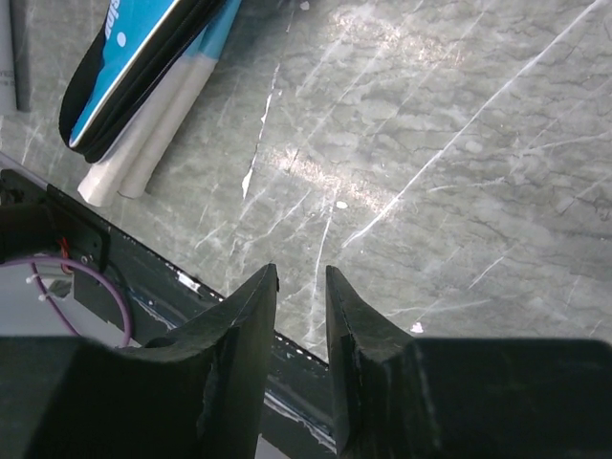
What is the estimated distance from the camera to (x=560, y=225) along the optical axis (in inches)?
8.69

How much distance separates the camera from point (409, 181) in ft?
0.838

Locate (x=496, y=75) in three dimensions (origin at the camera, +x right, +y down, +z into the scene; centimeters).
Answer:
(10.8, -9.0, 21.9)

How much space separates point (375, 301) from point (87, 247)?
0.336 metres

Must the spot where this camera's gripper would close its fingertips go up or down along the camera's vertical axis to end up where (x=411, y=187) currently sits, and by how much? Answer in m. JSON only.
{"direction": "up", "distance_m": 0.045}

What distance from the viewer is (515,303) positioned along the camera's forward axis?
0.241 m

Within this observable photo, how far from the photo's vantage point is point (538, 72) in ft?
0.688

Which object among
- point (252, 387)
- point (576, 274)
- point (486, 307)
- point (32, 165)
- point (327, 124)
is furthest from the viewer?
point (32, 165)

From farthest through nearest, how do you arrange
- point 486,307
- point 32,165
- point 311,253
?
point 32,165
point 311,253
point 486,307

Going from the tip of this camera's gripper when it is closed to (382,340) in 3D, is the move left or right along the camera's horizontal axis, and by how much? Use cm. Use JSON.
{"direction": "right", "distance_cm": 1.9}

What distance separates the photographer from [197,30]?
235 mm

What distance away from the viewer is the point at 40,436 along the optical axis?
3.0cm

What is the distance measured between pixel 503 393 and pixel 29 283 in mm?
641

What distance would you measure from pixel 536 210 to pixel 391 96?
0.379 ft

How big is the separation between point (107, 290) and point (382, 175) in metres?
0.349

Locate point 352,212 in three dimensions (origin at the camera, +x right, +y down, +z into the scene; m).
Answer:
(0.029, -0.011, 0.280)

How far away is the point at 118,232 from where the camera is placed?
1.343 feet

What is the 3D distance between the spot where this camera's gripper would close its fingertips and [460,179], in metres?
0.144

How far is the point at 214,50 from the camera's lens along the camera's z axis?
0.285 metres

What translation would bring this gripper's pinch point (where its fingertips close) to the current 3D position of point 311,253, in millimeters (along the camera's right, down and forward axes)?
(4, 3, 155)

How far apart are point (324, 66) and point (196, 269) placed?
22.2 cm

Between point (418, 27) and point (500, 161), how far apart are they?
9.7 centimetres

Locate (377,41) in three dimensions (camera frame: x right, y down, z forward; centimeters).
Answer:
(4.2, -12.2, 24.5)

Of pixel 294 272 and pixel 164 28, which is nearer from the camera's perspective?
pixel 164 28

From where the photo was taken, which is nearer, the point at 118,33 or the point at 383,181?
the point at 383,181

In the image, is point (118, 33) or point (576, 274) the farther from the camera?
point (118, 33)

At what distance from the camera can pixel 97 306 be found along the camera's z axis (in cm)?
45.2
